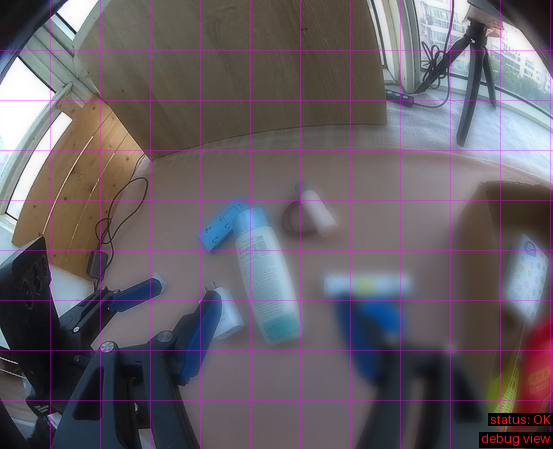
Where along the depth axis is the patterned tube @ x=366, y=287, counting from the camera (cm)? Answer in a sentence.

Measured from the camera, the patterned tube @ x=366, y=287 is 17.0 cm away.

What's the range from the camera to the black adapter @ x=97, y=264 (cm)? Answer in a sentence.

Looking through the camera, the black adapter @ x=97, y=264 is about 35.8 cm away.

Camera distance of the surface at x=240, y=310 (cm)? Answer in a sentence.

From the lens, the surface at x=240, y=310 is about 21.9 cm away.

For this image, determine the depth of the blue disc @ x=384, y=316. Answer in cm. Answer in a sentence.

Along the camera's viewing axis, the blue disc @ x=384, y=316 is 15.3 cm out.

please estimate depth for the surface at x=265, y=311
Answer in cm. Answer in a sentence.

Seen from the camera, the surface at x=265, y=311 lies at a depth of 18.5 cm.

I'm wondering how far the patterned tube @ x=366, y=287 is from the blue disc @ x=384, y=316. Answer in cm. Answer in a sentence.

As the crow flies, the blue disc @ x=384, y=316 to the patterned tube @ x=366, y=287 is 3.1 cm.

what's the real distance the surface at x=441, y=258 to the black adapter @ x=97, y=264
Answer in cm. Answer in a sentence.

distance from the surface at x=441, y=258 to the black adapter @ x=97, y=264 is roughly 60.6 cm

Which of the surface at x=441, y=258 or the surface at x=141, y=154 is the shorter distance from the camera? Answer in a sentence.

Comparing the surface at x=441, y=258 and the surface at x=141, y=154, the smaller distance from the camera belongs to the surface at x=441, y=258.

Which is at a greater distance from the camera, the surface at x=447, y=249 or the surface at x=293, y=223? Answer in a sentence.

Seen from the camera, of the surface at x=447, y=249 and the surface at x=293, y=223 the further one is the surface at x=293, y=223.

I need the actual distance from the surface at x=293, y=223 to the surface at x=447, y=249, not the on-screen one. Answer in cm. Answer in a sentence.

The surface at x=293, y=223 and the surface at x=447, y=249 sit about 16.7 cm from each other.

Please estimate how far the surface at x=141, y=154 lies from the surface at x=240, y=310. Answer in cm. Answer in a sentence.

Taking depth into account, the surface at x=141, y=154 and the surface at x=240, y=310 are 57.3 cm apart.

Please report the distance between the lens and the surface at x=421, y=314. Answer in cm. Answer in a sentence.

The camera sees the surface at x=421, y=314 at a depth of 15.0 cm.

